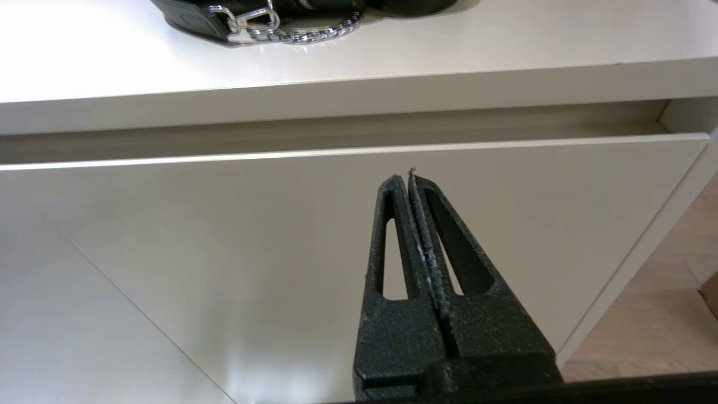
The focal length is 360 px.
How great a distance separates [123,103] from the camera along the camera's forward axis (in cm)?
20.7

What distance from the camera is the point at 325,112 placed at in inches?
8.23

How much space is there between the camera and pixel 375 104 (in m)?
0.208
